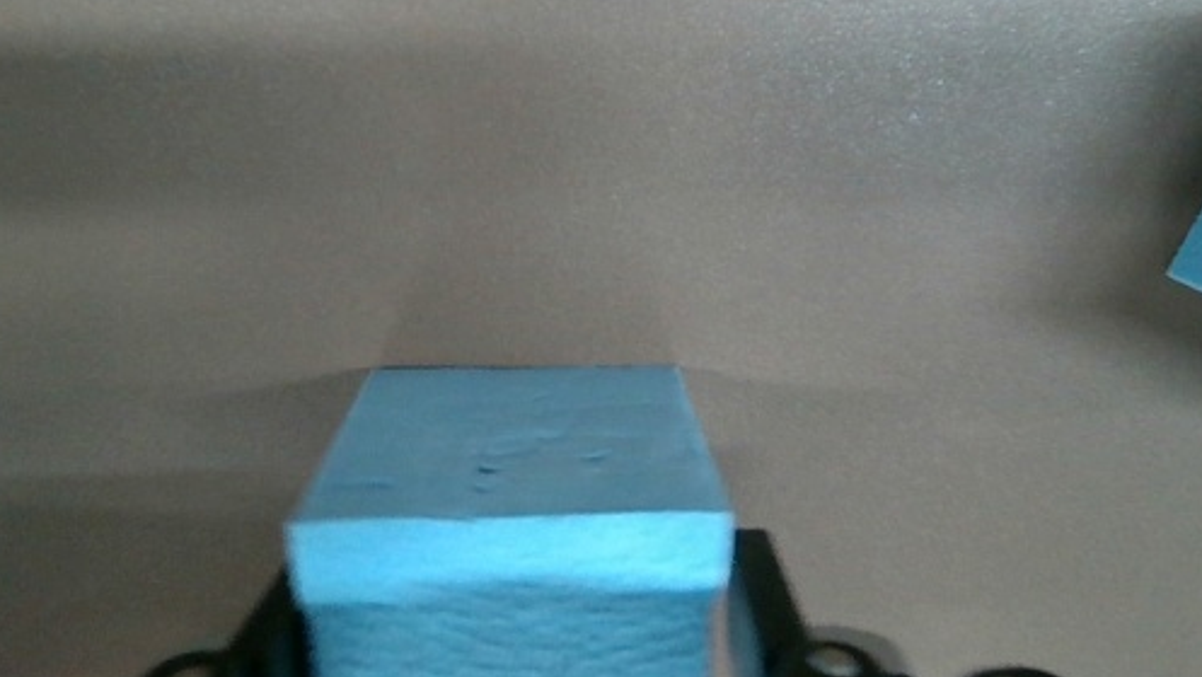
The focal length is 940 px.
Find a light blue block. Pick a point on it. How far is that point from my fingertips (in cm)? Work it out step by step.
Where the fingertips would meet: at (536, 569), depth: about 16.4 cm
Light blue block: at (509, 537), depth: about 12.5 cm
Forward = object depth - fingertip depth = 12.5 - 16.4 = -3.9 cm
Right of the fingertips: about -0.1 cm
Down from the fingertips: about -1.9 cm
Total distance = sqrt(forward^2 + right^2 + down^2) = sqrt((-3.9)^2 + (-0.1)^2 + (-1.9)^2) = 4.3 cm
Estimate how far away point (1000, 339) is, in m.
0.183
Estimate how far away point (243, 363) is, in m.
0.182
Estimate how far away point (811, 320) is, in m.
0.182
